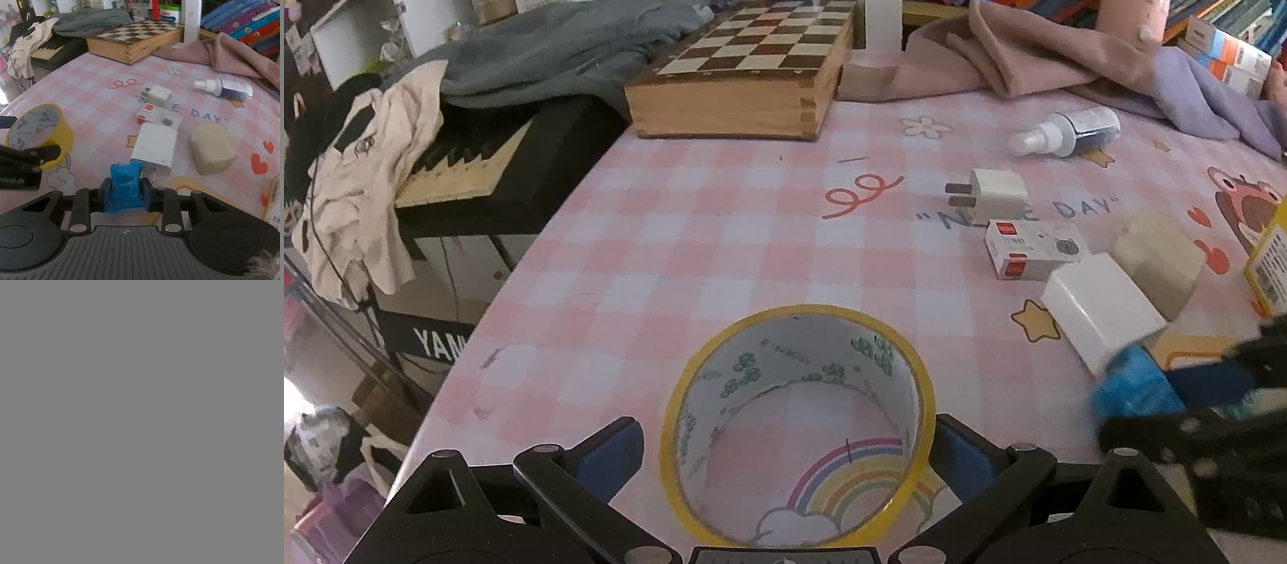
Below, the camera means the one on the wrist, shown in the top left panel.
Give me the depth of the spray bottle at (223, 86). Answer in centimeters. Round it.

Its depth is about 23 centimeters.

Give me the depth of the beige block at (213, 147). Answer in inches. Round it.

6 inches or so.

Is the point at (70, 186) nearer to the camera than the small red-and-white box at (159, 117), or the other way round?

It's the point at (70, 186).

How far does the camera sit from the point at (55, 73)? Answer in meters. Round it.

The camera is 0.32 meters from the point at (55, 73).

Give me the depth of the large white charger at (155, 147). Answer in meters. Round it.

Approximately 0.17 meters.

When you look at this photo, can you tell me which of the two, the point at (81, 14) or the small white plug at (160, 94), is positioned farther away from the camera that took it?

The point at (81, 14) is the more distant one.

